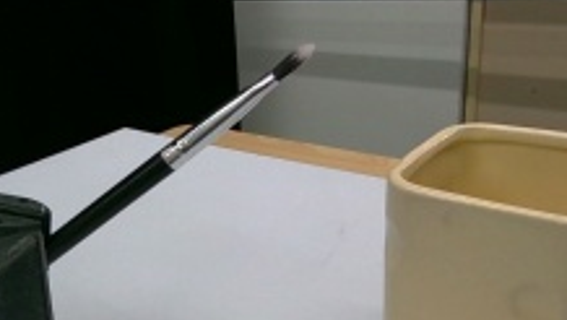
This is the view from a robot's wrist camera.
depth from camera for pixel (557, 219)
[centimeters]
16.8 centimeters
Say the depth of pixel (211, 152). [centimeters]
57.2 centimeters
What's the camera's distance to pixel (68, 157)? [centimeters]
59.1 centimeters
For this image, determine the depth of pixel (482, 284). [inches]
7.3 inches
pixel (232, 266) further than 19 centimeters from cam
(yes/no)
yes
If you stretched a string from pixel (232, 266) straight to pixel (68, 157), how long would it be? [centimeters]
30.7 centimeters
